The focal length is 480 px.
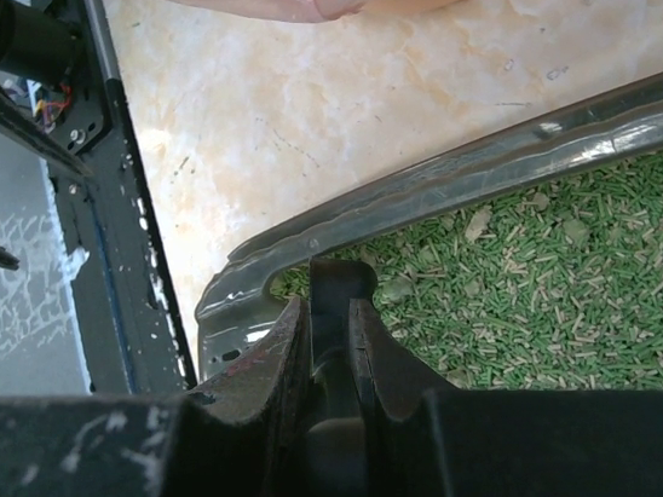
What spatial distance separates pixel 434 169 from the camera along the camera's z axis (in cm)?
19.1

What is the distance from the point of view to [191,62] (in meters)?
0.38

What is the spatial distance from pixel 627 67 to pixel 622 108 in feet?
0.27

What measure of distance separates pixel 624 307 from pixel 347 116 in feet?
0.63

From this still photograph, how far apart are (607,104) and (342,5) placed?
10.3 centimetres

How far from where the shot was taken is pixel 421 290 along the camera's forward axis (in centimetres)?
23.8

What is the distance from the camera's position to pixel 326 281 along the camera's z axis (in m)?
0.18

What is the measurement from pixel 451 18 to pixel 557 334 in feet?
0.61

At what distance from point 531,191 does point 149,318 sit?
0.32 m

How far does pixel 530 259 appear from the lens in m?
0.21

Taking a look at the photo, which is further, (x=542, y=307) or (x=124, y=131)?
(x=124, y=131)

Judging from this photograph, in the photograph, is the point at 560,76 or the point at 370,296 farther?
the point at 560,76

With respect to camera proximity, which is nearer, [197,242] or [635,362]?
[635,362]

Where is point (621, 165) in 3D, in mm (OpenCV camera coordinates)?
(127, -37, 202)

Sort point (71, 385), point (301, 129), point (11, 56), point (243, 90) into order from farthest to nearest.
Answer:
point (71, 385) > point (11, 56) > point (243, 90) > point (301, 129)

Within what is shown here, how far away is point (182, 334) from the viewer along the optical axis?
380mm

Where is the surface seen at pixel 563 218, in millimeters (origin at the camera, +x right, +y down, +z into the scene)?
(103, -13, 206)

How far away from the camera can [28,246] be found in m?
0.49

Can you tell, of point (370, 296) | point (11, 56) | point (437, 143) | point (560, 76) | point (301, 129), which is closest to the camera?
point (370, 296)

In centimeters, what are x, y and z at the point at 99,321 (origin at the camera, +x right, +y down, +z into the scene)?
(-20.5, 6.4, 42.5)

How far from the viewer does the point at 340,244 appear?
7.99 inches

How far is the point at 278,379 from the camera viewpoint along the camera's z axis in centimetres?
8.6

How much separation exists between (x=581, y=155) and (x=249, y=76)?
10.47 inches
